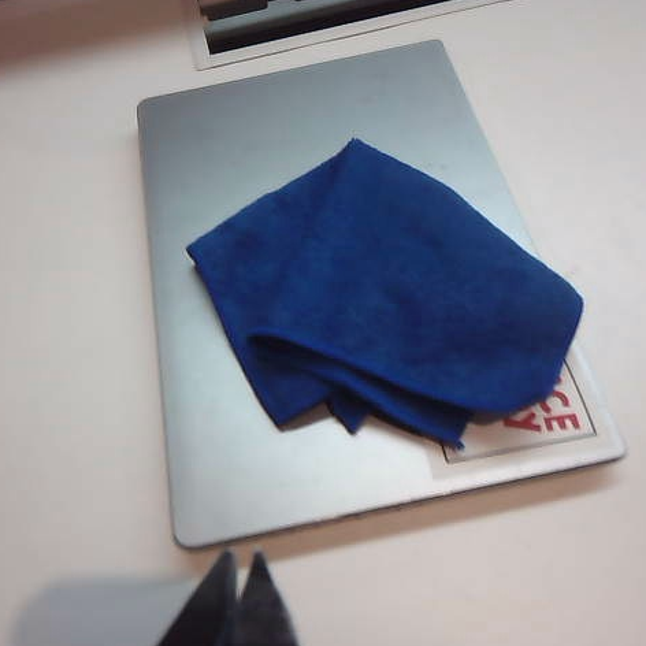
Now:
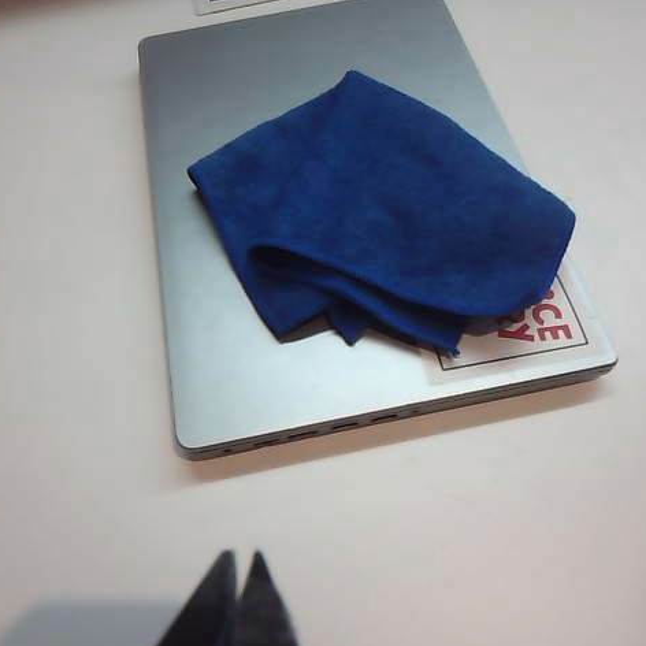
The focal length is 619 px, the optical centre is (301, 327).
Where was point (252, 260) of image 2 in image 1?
[252, 347]
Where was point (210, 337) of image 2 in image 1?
[209, 424]
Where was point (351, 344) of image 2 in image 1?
[353, 433]
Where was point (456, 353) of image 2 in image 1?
[460, 446]
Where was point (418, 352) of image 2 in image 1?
[421, 442]
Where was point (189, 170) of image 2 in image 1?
[188, 249]
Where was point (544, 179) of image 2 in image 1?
[550, 249]
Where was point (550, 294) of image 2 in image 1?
[558, 381]
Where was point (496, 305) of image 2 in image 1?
[501, 398]
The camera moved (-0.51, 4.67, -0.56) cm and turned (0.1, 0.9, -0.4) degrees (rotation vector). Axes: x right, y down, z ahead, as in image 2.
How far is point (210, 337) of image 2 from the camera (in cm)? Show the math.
Same point in image 1: (209, 424)
Lens distortion: small
With the camera's turn undone = (209, 424) rotated by (-0.1, -0.9, 0.4) degrees = (198, 425)
Disparity in y = 425 - 337 = 88 px
Pixels from centre = 425 - 327 = 98 px
Depth = (focal length * move down - pixels from centre * move ahead) / disparity = (619 * 4.67 - 98 * (-0.56)) / 88 = (2890.73 - (-54.88)) / 88 = 2945.61 / 88 = 33.5 cm
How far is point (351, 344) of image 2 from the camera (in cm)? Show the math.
Same point in image 1: (353, 433)
Lens distortion: small
With the camera's turn undone = (353, 433) rotated by (-0.1, -0.9, 0.4) degrees = (342, 434)
Disparity in y = 434 - 344 = 90 px
Pixels from centre = 434 - 327 = 107 px
Depth = (focal length * move down - pixels from centre * move ahead) / disparity = (619 * 4.67 - 107 * (-0.56)) / 90 = (2890.73 - (-59.92)) / 90 = 2950.65 / 90 = 32.8 cm
